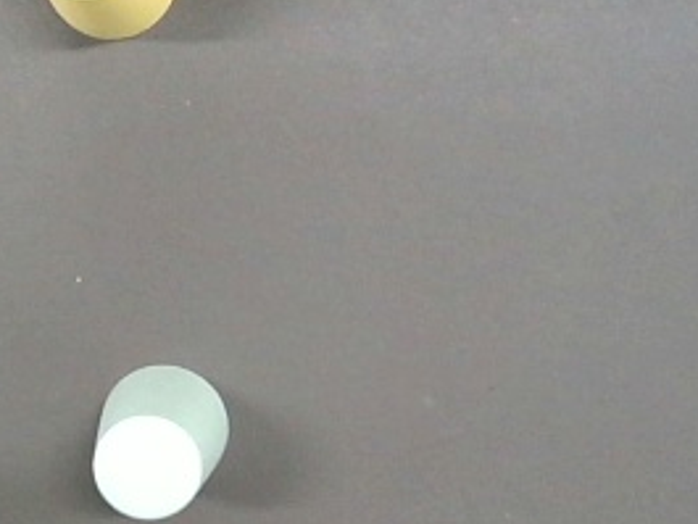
The estimated depth of pixel 470,117 from the camera is 592 mm.
Along the camera's viewing axis, pixel 422,17 is 584 mm out.
Along the camera's viewing axis, pixel 504,240 is 600 mm out.
Along the camera's viewing axis, pixel 657,17 is 593 mm out.
Pixel 254,335 has a depth from the camera of 596 mm.
Measured from the camera, pixel 335,96 is 585 mm away.
Pixel 507,172 appears at a camera distance of 596 mm.
